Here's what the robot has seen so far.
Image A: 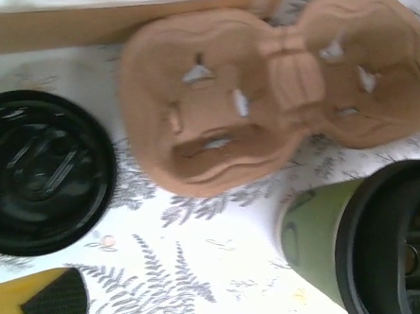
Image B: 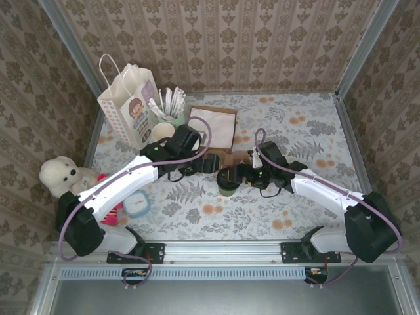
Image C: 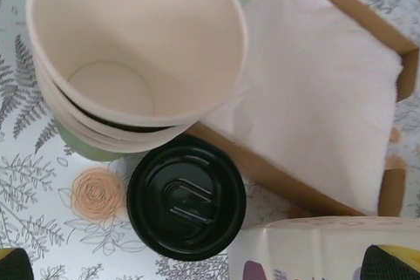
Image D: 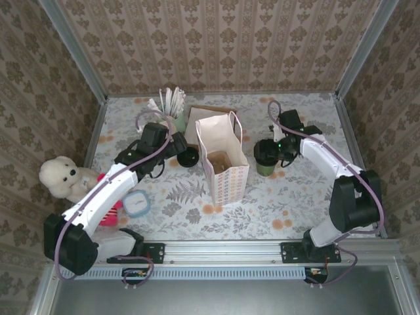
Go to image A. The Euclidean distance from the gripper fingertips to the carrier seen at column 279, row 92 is 15.5 centimeters.
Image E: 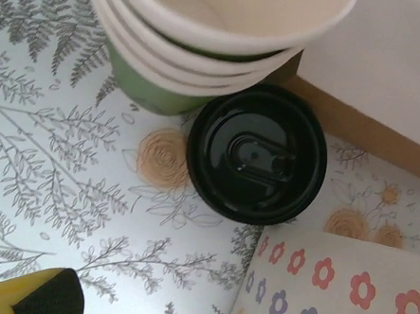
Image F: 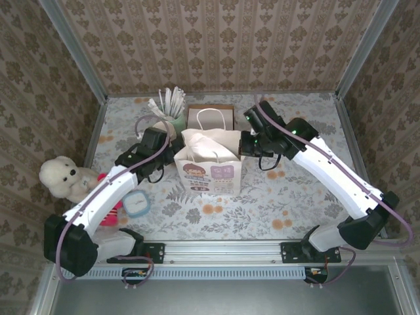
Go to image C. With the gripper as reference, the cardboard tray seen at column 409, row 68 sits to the right.
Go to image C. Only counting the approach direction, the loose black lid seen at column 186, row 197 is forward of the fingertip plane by 15.1 centimeters.
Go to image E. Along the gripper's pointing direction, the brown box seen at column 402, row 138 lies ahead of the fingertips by 16.1 centimeters.
